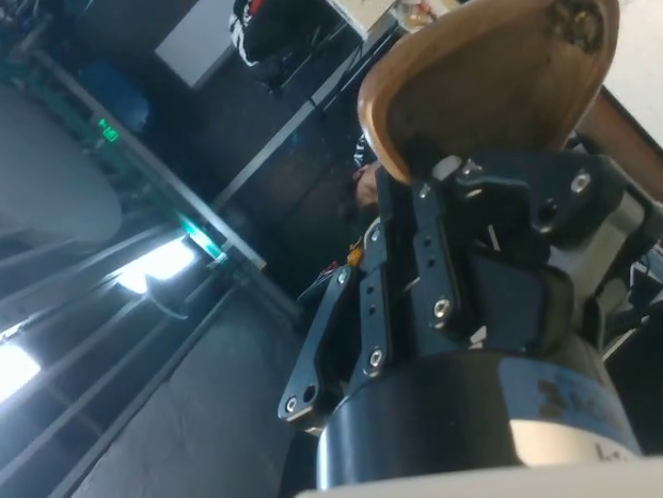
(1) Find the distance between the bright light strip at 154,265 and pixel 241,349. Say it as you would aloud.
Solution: sixty-seven centimetres
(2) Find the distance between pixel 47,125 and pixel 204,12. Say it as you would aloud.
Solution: one hundred thirteen centimetres
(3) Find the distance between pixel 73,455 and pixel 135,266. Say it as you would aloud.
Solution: one hundred twenty-five centimetres
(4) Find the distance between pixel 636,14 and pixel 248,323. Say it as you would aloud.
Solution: three hundred fifty-six centimetres
